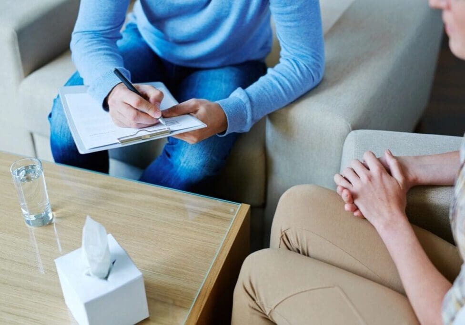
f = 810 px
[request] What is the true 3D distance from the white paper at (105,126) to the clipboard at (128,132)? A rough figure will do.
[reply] 7 cm
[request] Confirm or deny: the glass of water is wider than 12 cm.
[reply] No
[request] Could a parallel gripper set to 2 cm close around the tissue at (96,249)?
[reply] No
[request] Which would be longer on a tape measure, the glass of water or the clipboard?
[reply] The clipboard
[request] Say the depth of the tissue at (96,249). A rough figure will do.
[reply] 133 cm
